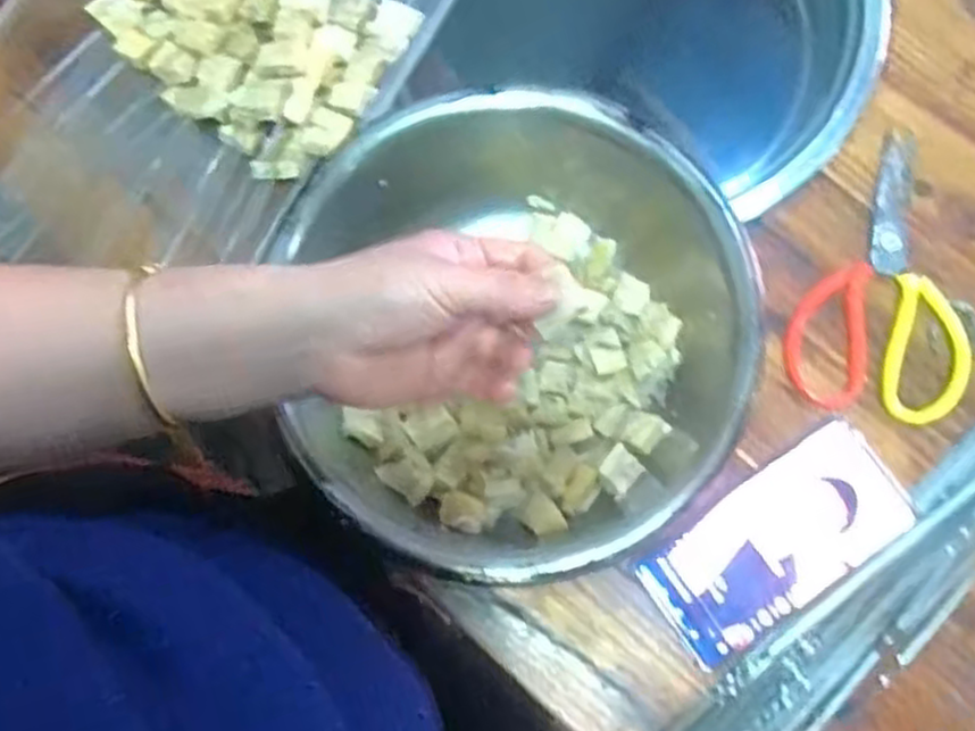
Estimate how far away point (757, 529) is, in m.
0.517
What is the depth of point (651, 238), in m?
0.456
